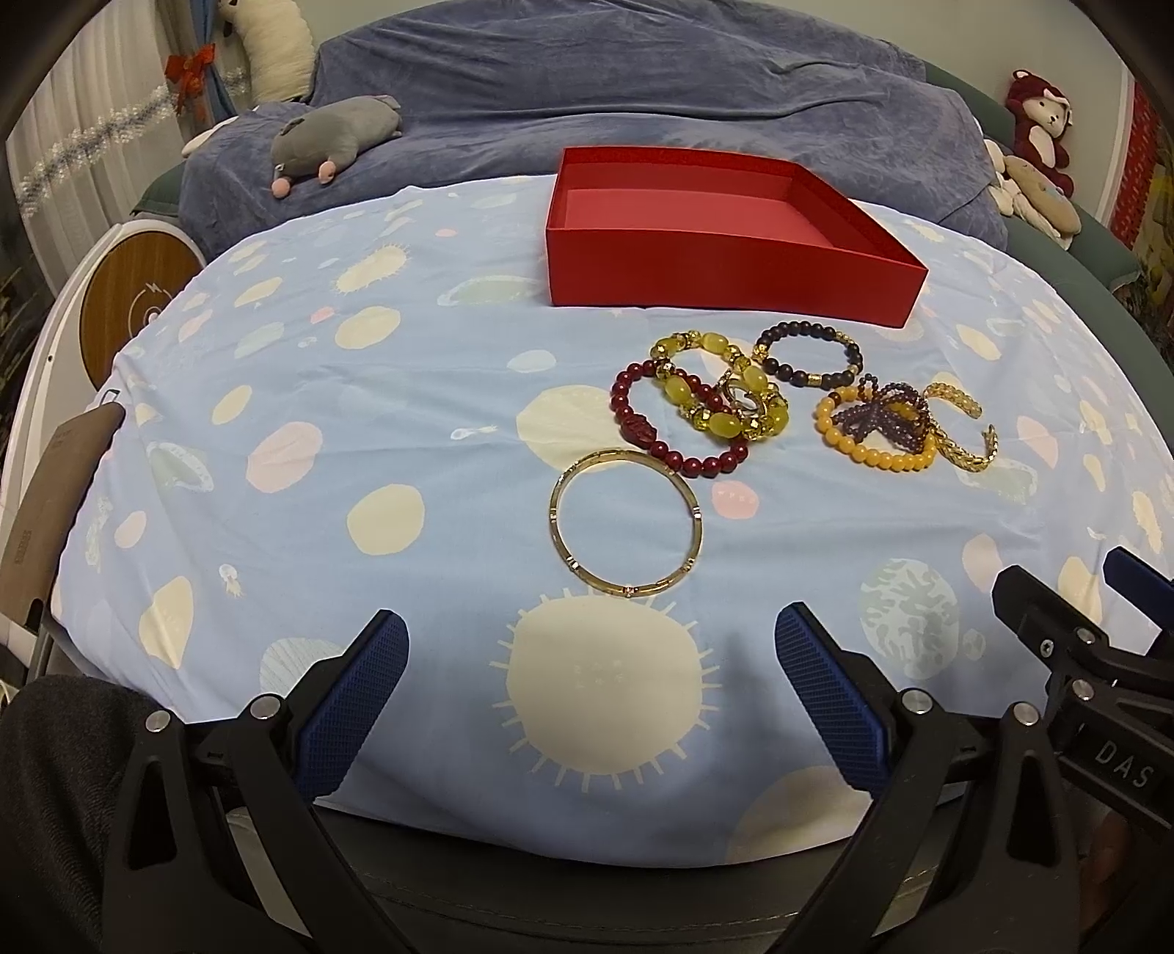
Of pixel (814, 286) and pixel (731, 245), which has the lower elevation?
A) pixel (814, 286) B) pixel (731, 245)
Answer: A
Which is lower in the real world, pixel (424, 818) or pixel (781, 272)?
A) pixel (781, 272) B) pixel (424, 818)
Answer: B
